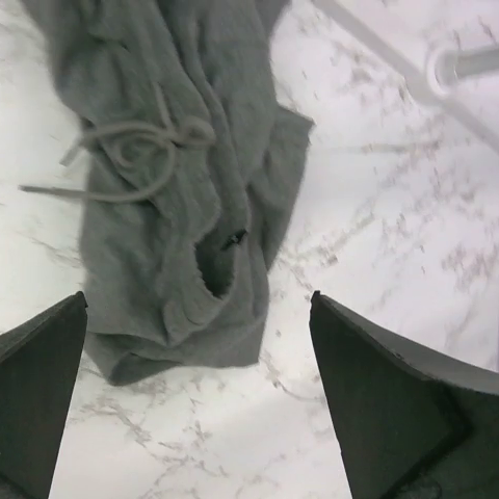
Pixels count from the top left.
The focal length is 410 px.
**Question:** Along the gripper's pointing direction, would the drawstring seen at (194, 132) lie beyond a 340 mm advance? Yes or no?
**Answer:** No

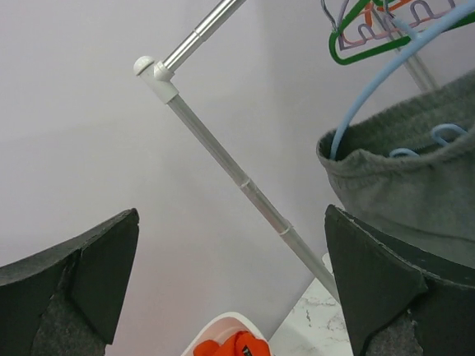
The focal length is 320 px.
**Question:** Along the gripper's pointing direction, would the small black label seen at (245, 350) lie beyond a 50 mm advance? Yes or no?
**Answer:** No

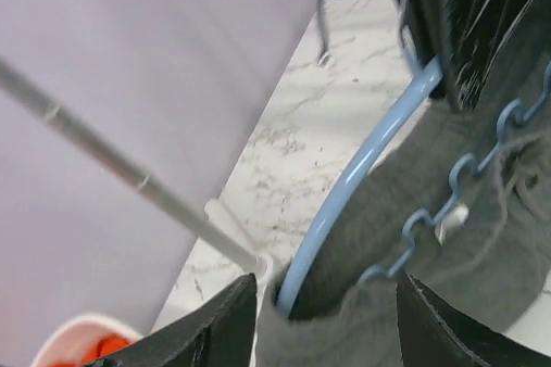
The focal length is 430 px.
**Question:** Along the gripper's pointing direction, would the drawstring seen at (548, 157) lie beyond a 190 mm advance? Yes or no?
**Answer:** No

